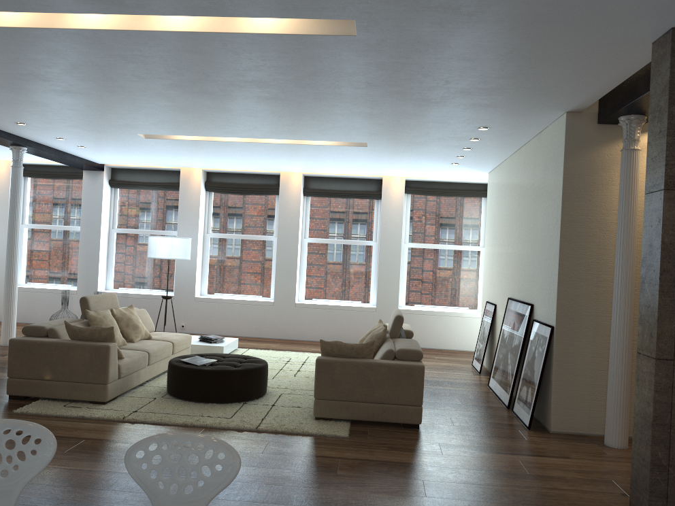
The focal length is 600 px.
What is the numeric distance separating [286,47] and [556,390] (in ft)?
12.7

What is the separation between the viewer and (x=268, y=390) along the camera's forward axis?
664 cm

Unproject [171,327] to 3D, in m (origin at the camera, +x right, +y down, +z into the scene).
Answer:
(-3.02, 1.36, 10.98)

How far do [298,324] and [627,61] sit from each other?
7.61 metres

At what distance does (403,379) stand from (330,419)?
77 cm

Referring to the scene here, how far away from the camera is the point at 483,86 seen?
4.97 metres

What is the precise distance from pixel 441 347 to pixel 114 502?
774 centimetres

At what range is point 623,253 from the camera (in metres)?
5.27

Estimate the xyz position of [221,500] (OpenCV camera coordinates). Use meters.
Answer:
(-0.71, 1.52, 3.70)

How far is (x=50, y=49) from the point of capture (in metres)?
4.60

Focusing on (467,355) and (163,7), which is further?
(467,355)

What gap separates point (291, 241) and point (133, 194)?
10.6 feet

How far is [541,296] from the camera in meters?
6.14

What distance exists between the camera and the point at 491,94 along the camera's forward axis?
5.19m

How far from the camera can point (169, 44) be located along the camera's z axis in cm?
435

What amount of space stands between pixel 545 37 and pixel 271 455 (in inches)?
138

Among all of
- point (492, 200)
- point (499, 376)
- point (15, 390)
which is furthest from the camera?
point (492, 200)

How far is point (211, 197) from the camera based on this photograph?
11320mm

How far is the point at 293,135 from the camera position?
7384 millimetres

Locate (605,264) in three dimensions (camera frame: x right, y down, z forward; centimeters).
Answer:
(249, 11, 560)

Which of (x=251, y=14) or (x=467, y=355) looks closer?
(x=251, y=14)

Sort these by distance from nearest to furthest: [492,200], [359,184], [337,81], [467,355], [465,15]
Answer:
[465,15]
[337,81]
[492,200]
[467,355]
[359,184]

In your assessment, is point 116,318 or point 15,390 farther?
point 116,318
